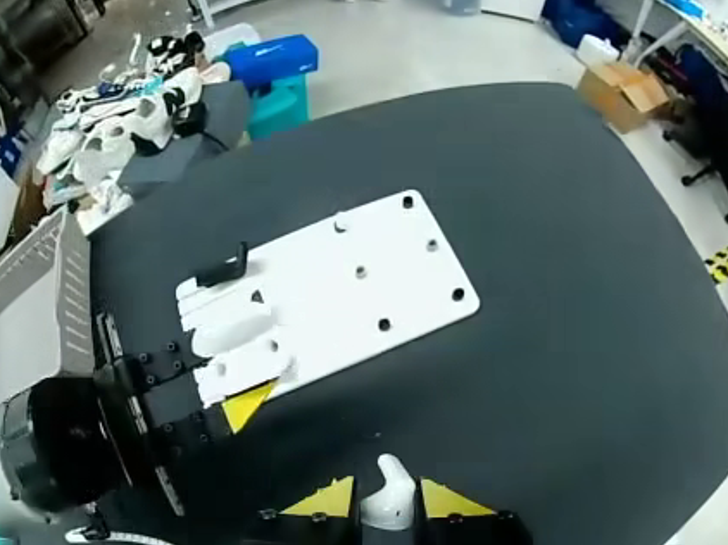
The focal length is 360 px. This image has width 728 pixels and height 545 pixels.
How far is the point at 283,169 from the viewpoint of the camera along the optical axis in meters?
0.453

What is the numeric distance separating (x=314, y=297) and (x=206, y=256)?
0.499ft

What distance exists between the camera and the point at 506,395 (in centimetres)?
32.1

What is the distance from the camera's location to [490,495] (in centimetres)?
28.1

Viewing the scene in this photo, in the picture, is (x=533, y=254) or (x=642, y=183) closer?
(x=533, y=254)

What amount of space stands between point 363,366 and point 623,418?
29.5 cm

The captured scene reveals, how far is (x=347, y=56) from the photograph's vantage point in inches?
71.51

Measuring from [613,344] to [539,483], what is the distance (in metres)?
0.180

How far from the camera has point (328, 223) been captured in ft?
1.324

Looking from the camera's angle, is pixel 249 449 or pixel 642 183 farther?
pixel 642 183

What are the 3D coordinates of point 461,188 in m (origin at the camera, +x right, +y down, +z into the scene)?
(0.115, -0.105, 0.425)

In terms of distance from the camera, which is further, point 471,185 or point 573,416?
point 471,185

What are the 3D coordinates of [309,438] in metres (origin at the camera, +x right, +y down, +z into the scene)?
(-0.053, 0.155, 0.314)

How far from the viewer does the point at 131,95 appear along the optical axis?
87.1 centimetres

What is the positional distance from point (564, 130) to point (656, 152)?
5.685 feet

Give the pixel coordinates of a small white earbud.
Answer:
(385, 494)

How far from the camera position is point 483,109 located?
0.491 meters

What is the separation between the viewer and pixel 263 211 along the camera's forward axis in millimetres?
427
